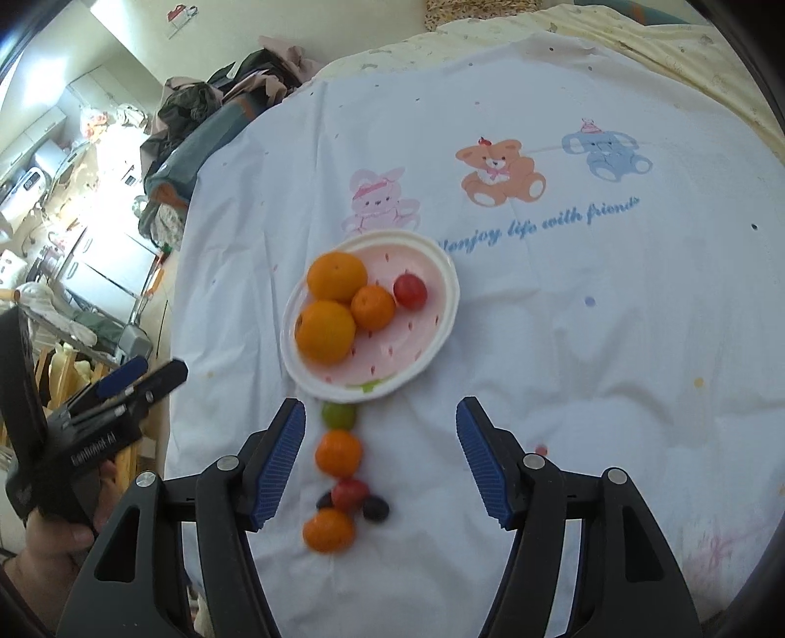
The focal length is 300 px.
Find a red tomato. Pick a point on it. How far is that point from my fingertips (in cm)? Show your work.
Where the fingertips would meet: pixel (382, 410), depth ≈ 12.9 cm
Red tomato: pixel (410, 291), depth ≈ 28.9 cm
Forward = object depth - fingertip depth = 28.9 - 12.9 = 16.0 cm
Right of the fingertips ≈ 2.8 cm
Down from the fingertips ≈ -7.0 cm
Distance = √(forward² + right² + down²) = √(16.0² + 2.8² + (-7.0)²) = 17.7 cm
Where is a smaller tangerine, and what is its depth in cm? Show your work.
Location: (373, 307)
Edges: (365, 286), (382, 329)
Size in the image = √((382 - 365)² + (329 - 286)²) = 46 px
Physical size ≈ 4.6 cm
Depth = focal length · physical size / size in the image = 300 · 4.6 / 46 = 30.0 cm
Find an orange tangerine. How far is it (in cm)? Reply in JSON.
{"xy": [339, 453], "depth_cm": 23.3}
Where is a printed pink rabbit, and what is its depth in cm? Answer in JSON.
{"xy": [377, 199], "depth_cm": 39.2}
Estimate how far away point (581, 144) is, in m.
0.282
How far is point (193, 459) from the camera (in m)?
0.298
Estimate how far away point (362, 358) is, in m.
0.303
